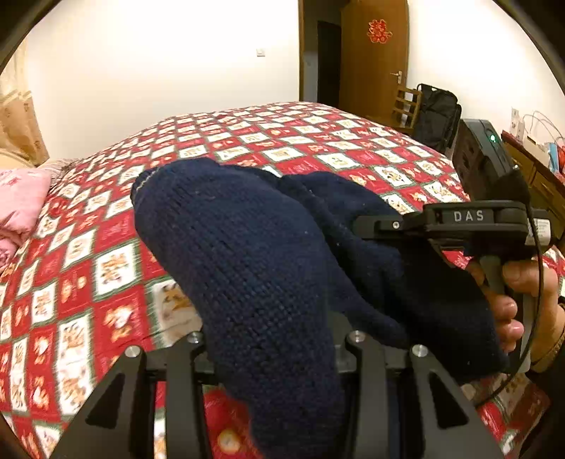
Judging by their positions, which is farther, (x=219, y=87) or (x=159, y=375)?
(x=219, y=87)

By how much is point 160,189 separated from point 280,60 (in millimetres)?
2345

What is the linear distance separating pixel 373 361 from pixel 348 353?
0.012m

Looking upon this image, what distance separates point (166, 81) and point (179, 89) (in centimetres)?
14.7

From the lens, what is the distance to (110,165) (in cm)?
58.9

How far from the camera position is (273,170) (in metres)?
0.431

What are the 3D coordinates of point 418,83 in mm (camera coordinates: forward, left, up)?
(1412, -1476, 1636)

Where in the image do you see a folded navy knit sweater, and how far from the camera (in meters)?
(247, 254), 0.074 meters

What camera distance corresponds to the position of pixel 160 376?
2.39 inches

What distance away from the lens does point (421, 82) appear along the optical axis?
4.529 feet

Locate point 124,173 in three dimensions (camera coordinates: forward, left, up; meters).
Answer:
(0.503, 0.448, 0.201)

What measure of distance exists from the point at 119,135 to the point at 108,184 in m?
1.334

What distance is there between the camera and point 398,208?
34.7cm

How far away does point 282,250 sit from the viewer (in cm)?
7.9

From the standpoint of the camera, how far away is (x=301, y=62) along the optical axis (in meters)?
1.710

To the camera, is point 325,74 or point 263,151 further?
point 325,74

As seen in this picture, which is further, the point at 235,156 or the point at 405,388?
the point at 235,156

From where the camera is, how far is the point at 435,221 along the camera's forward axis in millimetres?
103
